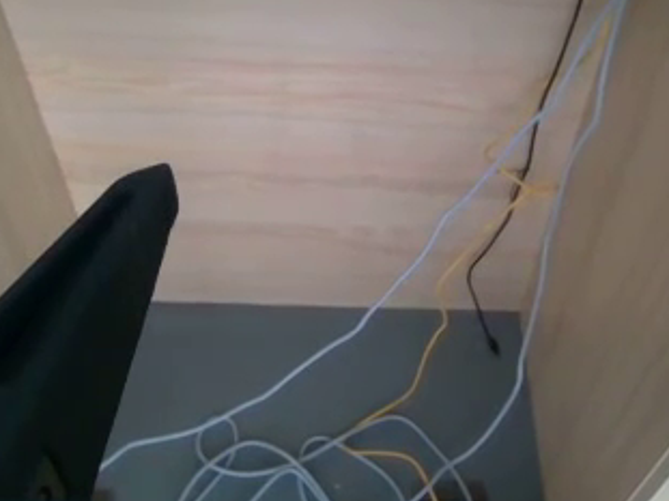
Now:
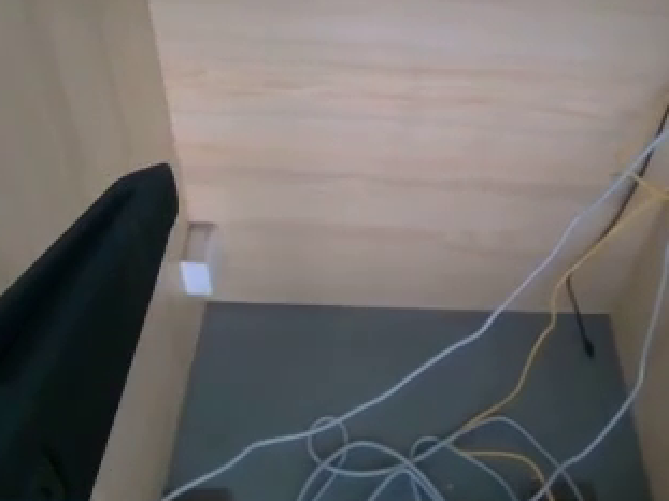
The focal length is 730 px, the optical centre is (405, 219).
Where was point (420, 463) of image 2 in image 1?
[307, 463]
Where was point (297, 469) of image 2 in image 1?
[183, 470]
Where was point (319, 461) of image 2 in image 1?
[205, 461]
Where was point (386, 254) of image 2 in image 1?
[281, 252]
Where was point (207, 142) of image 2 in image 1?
[81, 139]
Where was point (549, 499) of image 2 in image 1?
[432, 499]
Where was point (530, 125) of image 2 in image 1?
[405, 120]
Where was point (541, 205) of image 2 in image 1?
[430, 201]
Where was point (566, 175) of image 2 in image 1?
[451, 170]
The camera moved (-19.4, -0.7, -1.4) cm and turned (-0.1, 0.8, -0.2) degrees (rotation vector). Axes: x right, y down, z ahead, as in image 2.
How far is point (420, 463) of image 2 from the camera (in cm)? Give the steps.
Same point in image 1: (307, 463)
Lens distortion: small
Without the rotation = (307, 463) rotated by (0.1, -0.8, 0.2) degrees = (296, 462)
Disparity in x = 296 - 420 = -124 px
Pixels from centre = 296 - 405 = -109 px
Depth = (focal length * move right - pixels from centre * move ahead) / disparity = (730 * (-19.4) - (-109) * (-1.4)) / (-124) = (-14162 - 152.6) / (-124) = -14314.6 / (-124) = 115.4 cm
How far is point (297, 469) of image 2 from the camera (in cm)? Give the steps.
Same point in image 1: (183, 470)
Lens distortion: small
Without the rotation = (183, 470) rotated by (0.1, -0.8, 0.2) degrees = (171, 469)
Disparity in x = 171 - 297 = -126 px
Pixels from centre = 171 - 405 = -234 px
Depth = (focal length * move right - pixels from centre * move ahead) / disparity = (730 * (-19.4) - (-234) * (-1.4)) / (-126) = (-14162 - 327.6) / (-126) = -14489.6 / (-126) = 115.0 cm
